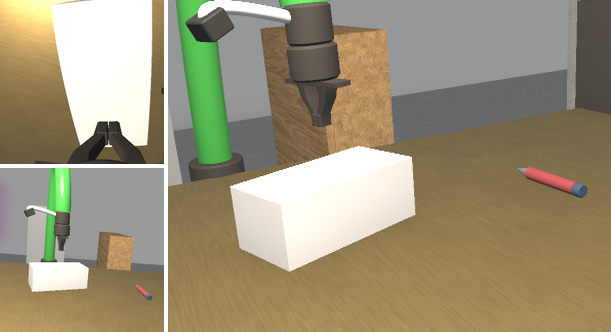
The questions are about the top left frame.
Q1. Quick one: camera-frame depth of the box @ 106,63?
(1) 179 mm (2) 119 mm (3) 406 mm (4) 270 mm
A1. (1)

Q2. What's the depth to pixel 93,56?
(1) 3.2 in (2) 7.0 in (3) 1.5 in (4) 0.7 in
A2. (2)

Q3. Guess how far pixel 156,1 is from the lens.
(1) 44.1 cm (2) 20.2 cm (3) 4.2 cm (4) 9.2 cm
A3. (2)

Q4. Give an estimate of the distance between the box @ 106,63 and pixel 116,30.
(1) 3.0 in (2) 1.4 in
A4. (2)

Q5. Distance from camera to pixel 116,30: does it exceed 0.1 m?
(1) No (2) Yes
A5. (2)

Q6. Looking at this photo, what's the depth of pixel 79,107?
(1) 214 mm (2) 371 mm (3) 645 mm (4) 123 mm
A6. (1)

